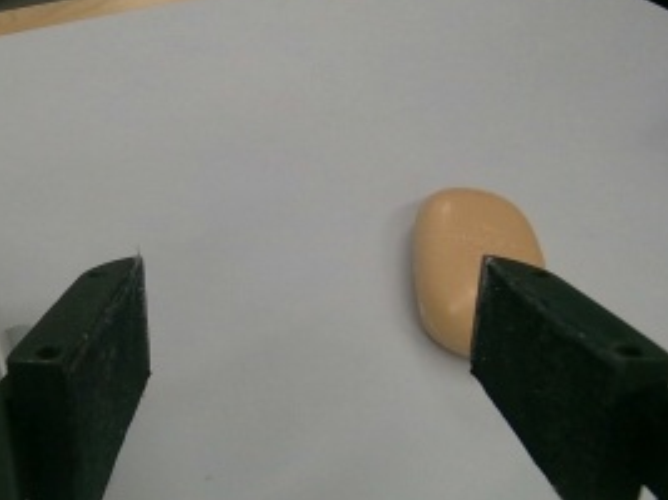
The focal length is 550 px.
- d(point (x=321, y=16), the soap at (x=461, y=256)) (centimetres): 26.0
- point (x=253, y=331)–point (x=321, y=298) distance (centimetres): 3.5
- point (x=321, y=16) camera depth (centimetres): 42.0
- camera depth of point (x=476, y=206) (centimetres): 26.6
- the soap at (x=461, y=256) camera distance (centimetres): 24.4
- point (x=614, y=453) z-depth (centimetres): 7.4
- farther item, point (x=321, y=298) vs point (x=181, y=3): point (x=181, y=3)
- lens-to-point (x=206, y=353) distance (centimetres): 21.6
